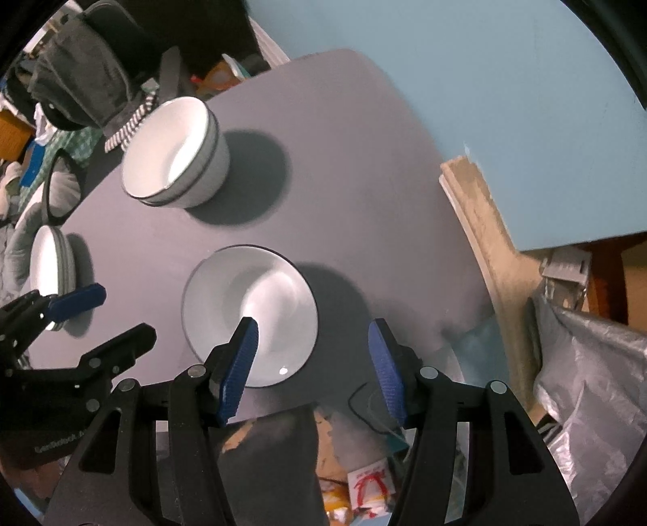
[request] Need to know how much deeper pixel x=123, y=364 is than pixel x=448, y=387. Tell me briefly.
[reply] 0.029 meters more distance.
[request] Depth reading at pixel x=432, y=143? Answer in a sentence.
[reply] Its depth is about 0.228 meters.
[request] Estimate, in the real 3D scene, the distance from pixel x=448, y=387 to pixel x=286, y=69. Tell me briefly.
[reply] Around 0.352 meters, point to point.
[request] Range to pixel x=288, y=85? Tell me briefly.
[reply] Depth: 0.247 meters.
[request] depth from camera for pixel x=286, y=69
Tell me briefly.
[reply] 0.249 meters or so.
[request] Is pixel x=359, y=205 at less than 0.3 meters from the camera?
[reply] yes
[request] Estimate the distance from the camera to pixel x=259, y=206. Tell me briefly.
[reply] Roughly 0.242 meters from the viewpoint.
